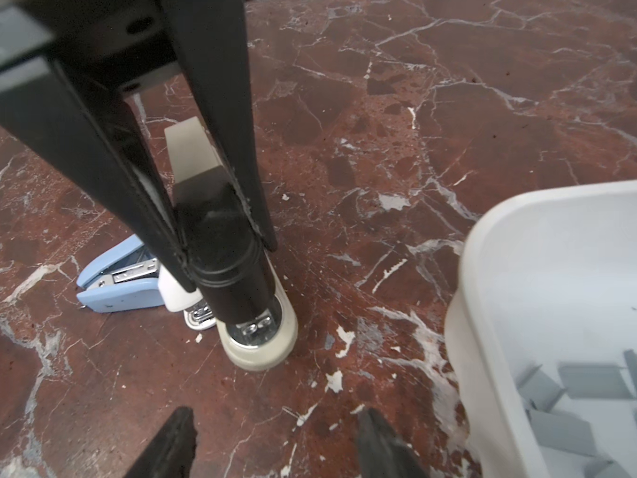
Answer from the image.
Please say whether the black-and-cream stapler at column 242, row 298 appears left or right of the white tray at column 466, row 298 in the photo.
a: left b: right
a
Compared with the blue-and-white stapler at column 120, row 283, is the black-and-cream stapler at column 242, row 298 closer to the camera or farther from it?
a: closer b: farther
a
Which way does the blue-and-white stapler at column 120, row 283 need to move relative to the camera to reach the white tray at column 466, row 298, farther or closer?
a: farther b: closer
b
To put the white tray at column 466, row 298 where the blue-and-white stapler at column 120, row 283 is, should it go right or left in the photo?
a: left b: right
a
Which horizontal direction in the frame leads the staples to the blue-and-white stapler at column 120, row 283?
a: right b: left
b
